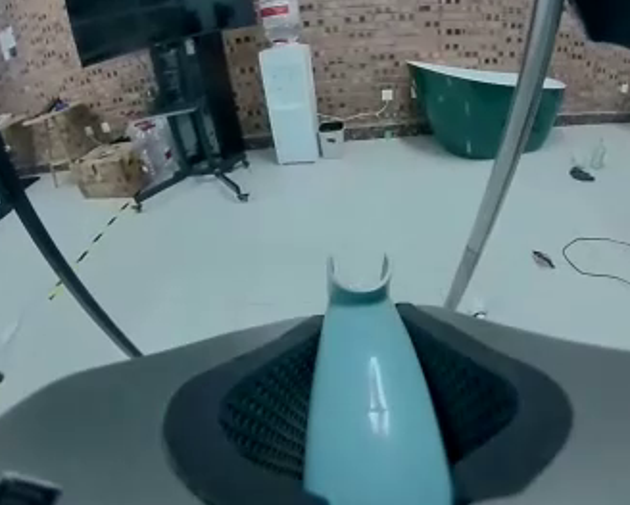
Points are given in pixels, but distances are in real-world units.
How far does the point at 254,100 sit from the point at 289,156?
0.58 metres

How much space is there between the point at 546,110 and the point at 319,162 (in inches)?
66.24

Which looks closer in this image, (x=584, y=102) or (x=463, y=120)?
(x=463, y=120)

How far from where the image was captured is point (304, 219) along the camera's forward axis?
1.55m

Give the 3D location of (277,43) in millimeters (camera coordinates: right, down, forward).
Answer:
(-281, -1290, 1510)

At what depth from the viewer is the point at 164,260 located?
57.28 inches

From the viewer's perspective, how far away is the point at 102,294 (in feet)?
4.33

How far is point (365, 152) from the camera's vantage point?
2044 mm

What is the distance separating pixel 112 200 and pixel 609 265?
3.04 m

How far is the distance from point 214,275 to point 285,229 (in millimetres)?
414

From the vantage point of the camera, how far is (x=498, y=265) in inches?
42.99

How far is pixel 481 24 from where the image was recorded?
146.5 cm

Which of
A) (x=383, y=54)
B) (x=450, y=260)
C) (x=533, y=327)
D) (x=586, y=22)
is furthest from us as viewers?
(x=383, y=54)

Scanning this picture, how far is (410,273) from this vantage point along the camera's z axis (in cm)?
117.0

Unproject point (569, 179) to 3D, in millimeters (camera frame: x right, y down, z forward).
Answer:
(1602, -368, 1376)

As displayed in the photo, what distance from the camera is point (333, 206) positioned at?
5.225 ft

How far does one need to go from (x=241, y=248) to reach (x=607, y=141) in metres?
2.99

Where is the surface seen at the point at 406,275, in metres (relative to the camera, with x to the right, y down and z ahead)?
(0.368, 0.104, 1.170)

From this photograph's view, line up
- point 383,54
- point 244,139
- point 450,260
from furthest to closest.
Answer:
point 244,139 → point 383,54 → point 450,260

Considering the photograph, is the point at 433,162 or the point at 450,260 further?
the point at 433,162

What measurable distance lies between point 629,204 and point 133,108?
3.76 m

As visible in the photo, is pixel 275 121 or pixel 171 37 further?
pixel 275 121

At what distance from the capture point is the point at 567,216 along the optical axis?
3.868 ft
